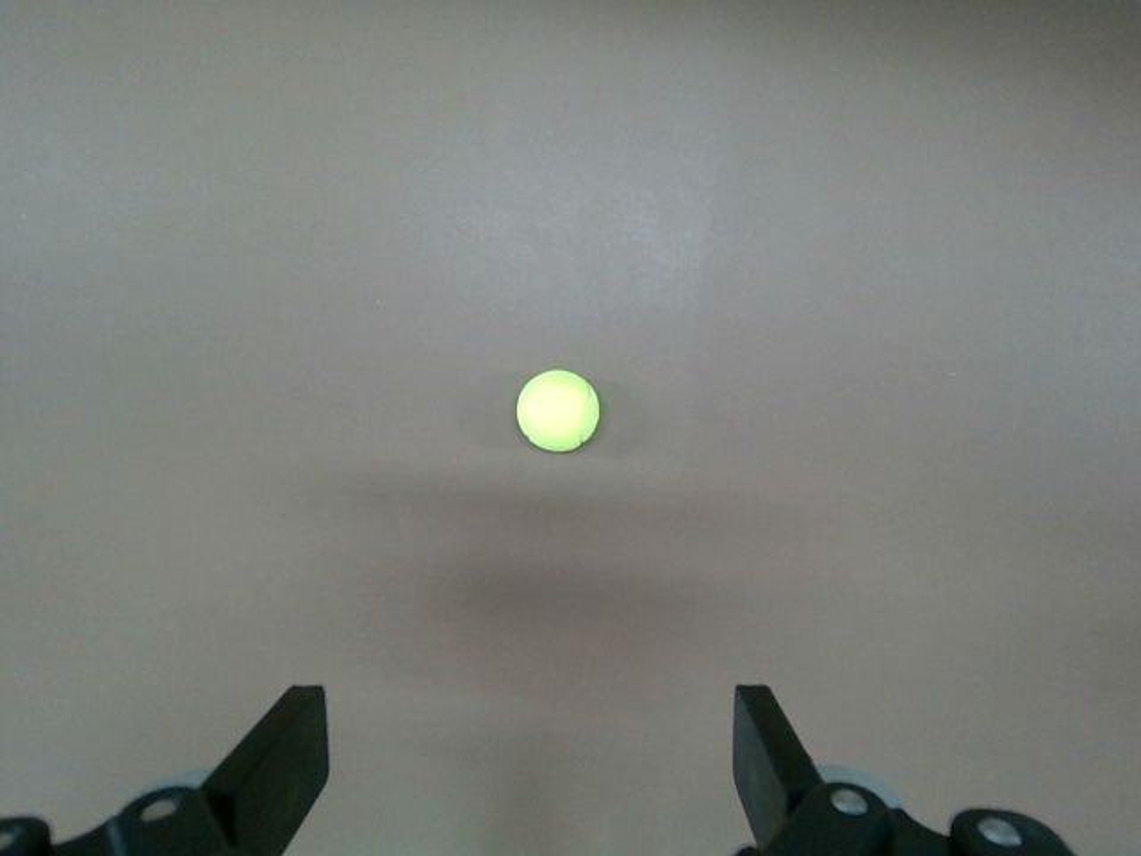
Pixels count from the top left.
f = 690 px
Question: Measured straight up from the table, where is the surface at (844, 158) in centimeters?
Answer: 0.0 centimetres

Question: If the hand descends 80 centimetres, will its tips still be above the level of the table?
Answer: No

